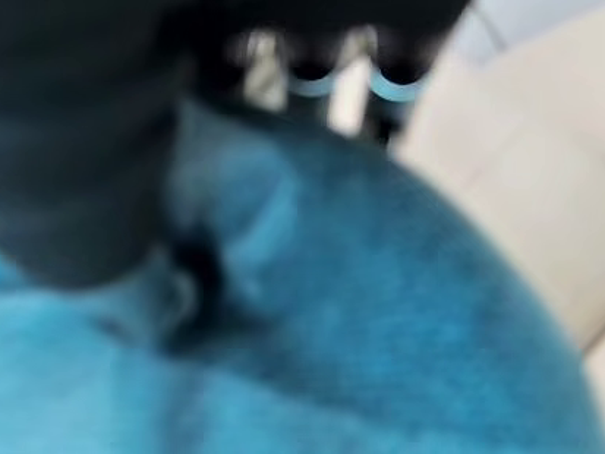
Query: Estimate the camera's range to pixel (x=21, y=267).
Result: The depth is 6.9 centimeters.
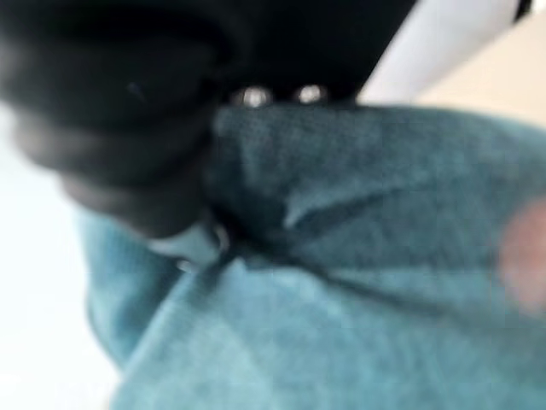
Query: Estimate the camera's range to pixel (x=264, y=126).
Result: The depth is 9.2 centimeters.
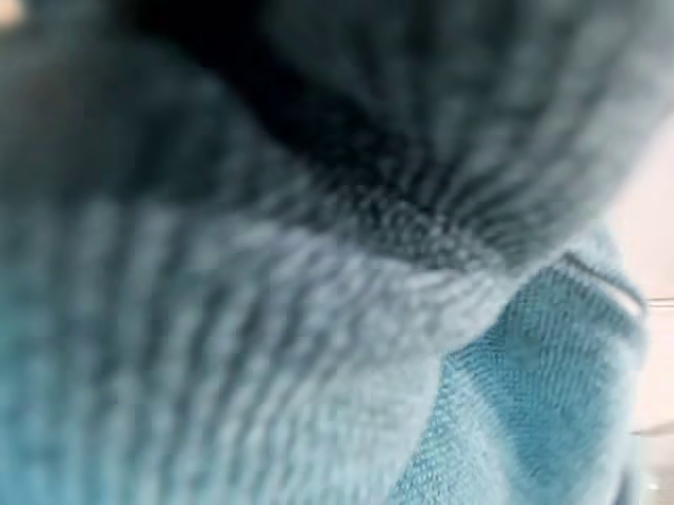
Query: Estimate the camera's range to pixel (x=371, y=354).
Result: The depth is 7.9 centimeters.
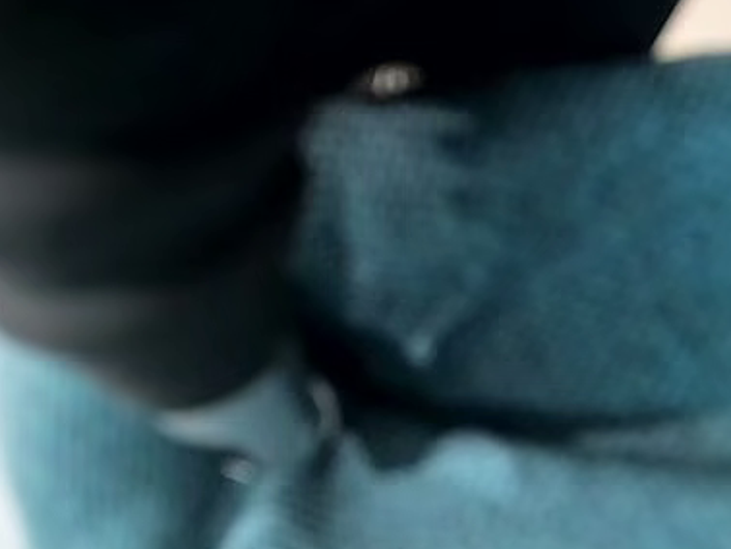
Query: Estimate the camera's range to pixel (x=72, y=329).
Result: The depth is 6.7 centimeters.
